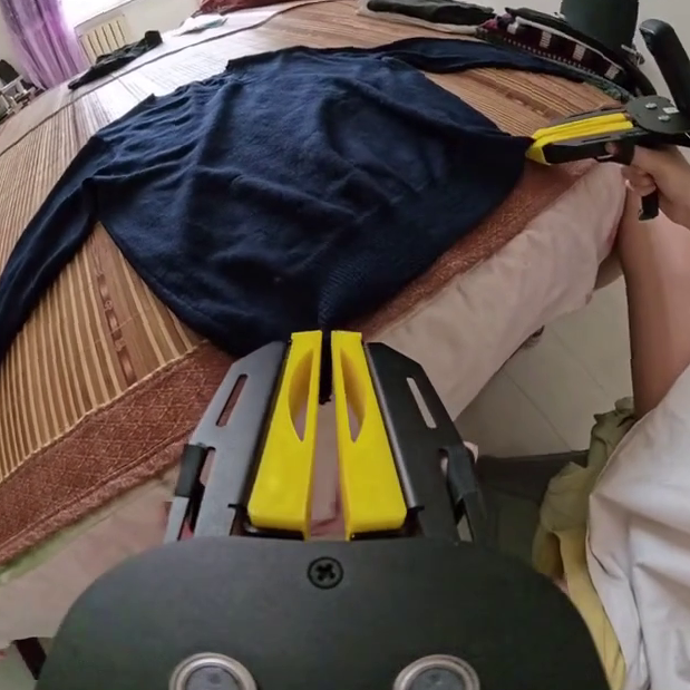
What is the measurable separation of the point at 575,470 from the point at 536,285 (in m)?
0.319

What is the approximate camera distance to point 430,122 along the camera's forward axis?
34.4 centimetres

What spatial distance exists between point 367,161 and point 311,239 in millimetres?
137

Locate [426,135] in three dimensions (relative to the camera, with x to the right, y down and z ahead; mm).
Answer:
(110, -269, 347)

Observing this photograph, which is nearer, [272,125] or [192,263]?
[192,263]

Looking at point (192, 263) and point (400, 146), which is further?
point (400, 146)

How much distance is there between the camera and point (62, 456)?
18.4cm

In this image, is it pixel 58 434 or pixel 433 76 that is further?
pixel 433 76

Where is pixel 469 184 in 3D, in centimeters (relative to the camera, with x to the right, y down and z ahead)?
(14.3, -17.7, 30.9)

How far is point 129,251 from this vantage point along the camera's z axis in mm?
274

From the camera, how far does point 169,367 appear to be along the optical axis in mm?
223

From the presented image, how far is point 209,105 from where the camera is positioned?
1.349 feet

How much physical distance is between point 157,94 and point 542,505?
112.7cm

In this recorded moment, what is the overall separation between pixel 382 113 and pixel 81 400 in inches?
19.79

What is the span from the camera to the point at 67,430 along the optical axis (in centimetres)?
19.5

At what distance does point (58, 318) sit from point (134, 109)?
509 millimetres

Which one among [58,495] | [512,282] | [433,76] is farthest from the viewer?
[433,76]

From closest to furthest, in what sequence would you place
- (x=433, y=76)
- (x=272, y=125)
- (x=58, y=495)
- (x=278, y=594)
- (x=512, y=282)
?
1. (x=278, y=594)
2. (x=58, y=495)
3. (x=512, y=282)
4. (x=272, y=125)
5. (x=433, y=76)

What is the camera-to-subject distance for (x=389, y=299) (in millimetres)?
254

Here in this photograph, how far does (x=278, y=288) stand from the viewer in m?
0.247

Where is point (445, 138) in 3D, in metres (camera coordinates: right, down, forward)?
(0.133, -0.261, 0.340)

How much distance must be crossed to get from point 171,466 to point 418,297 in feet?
0.767

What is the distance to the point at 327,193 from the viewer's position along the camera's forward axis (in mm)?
295
